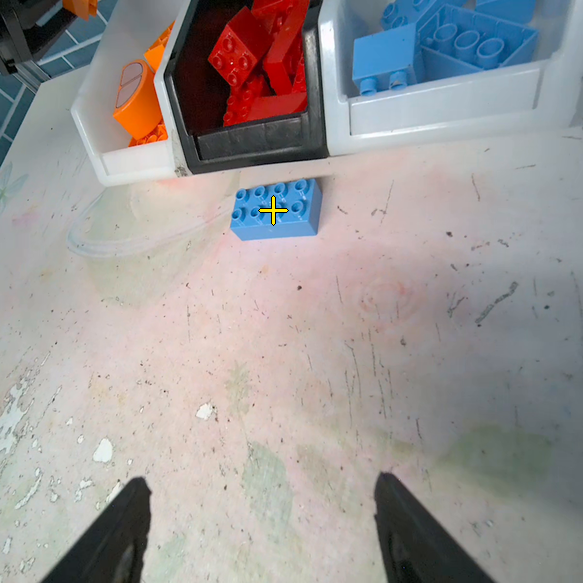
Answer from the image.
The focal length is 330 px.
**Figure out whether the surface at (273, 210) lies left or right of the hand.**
Right.

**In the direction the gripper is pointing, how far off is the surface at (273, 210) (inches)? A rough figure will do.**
7 inches.

